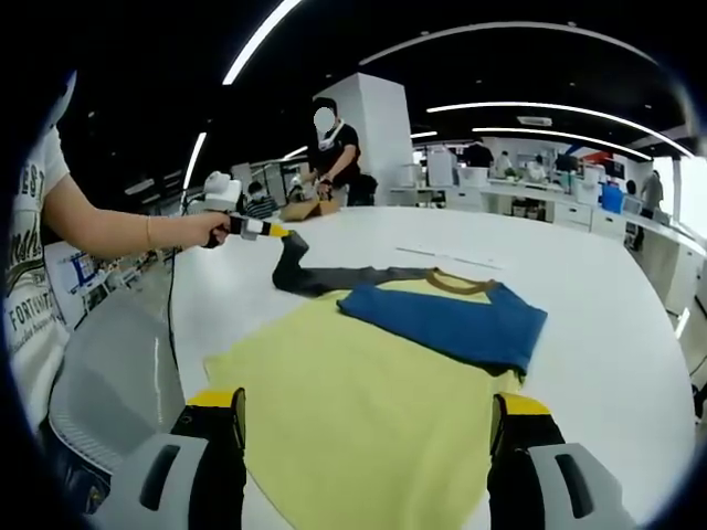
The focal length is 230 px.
### Find the depth of the brown collar at pixel (456, 284). I need it in meters.
0.40

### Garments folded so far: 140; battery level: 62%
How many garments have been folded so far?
So far, 140 garments have been folded.

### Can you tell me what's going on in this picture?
A long-sleeved top is spread on a white table in a busy office-like room, while a person at the left holds a gripper tool to one of its sleeves.

### Kindly provide the distance between the yellow shirt at pixel (365, 387) and pixel (173, 222). I need it in meters.
0.38

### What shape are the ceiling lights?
Long, thin strips

### Could you estimate how far pixel (192, 169) is from the camera (meters)?
3.46

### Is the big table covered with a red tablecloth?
No, the table is bare and white.

